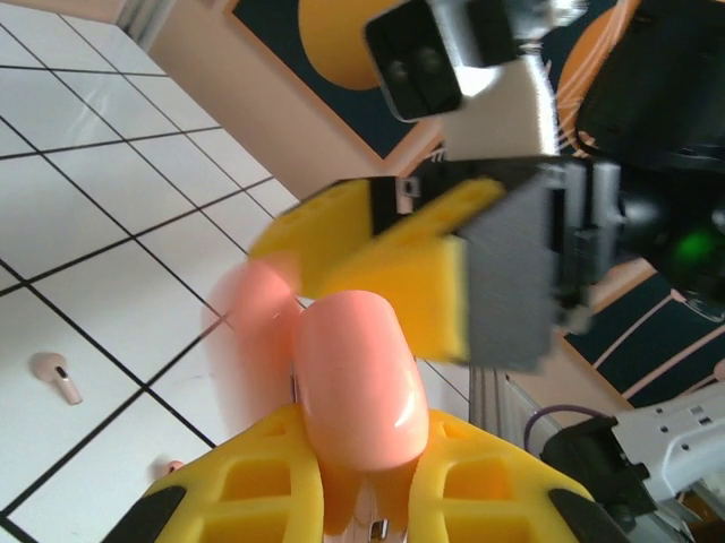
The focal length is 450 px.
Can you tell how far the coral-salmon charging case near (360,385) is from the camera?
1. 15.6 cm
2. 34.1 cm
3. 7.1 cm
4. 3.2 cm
3. 7.1 cm

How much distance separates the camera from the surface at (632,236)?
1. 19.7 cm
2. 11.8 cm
1. 19.7 cm

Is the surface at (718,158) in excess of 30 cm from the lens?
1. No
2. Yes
1. No

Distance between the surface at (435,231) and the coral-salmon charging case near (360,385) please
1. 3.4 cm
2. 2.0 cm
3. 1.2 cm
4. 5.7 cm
4. 5.7 cm

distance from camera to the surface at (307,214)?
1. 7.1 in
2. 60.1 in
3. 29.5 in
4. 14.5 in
1. 7.1 in

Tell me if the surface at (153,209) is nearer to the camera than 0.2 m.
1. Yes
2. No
2. No

